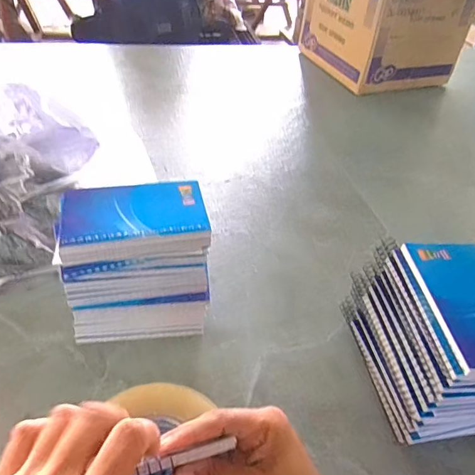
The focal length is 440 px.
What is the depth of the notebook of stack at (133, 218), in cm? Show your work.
Endpoints: (58, 229), (207, 213)
Real size ≈ 14.4 cm
Size in the image = √((207 − 58)² + (229 − 213)²) = 150 px
Depth = focal length × real size / size in the image = 440 × 14.4 / 150 = 42.2 cm
